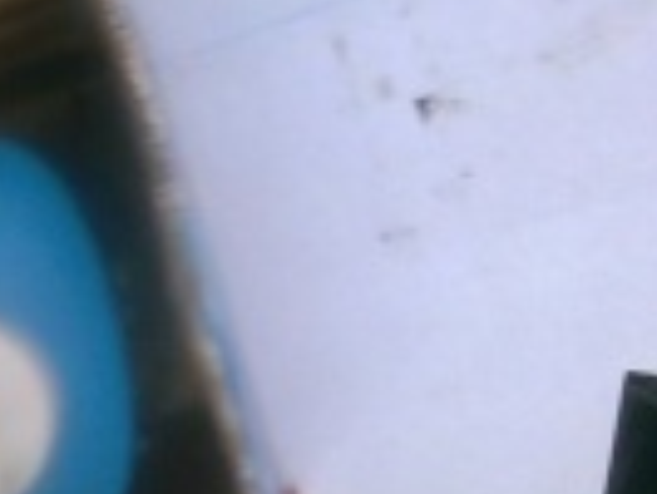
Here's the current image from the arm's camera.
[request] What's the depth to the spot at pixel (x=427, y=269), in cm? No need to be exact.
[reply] The spot at pixel (x=427, y=269) appears at a camera distance of 36 centimetres.
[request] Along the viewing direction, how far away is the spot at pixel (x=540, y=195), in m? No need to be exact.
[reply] Relative to the camera, the spot at pixel (x=540, y=195) sits at a depth of 0.37 metres.
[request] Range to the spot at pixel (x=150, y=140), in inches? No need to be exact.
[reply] From the viewpoint of this photo, the spot at pixel (x=150, y=140) is 7 inches away.
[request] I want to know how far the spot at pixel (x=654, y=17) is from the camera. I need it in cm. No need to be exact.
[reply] The camera is separated from the spot at pixel (x=654, y=17) by 37 centimetres.
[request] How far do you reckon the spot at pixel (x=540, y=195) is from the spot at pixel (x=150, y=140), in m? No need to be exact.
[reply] The vector from the spot at pixel (x=540, y=195) to the spot at pixel (x=150, y=140) has a length of 0.20 metres.
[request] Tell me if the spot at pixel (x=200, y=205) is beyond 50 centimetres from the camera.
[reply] No
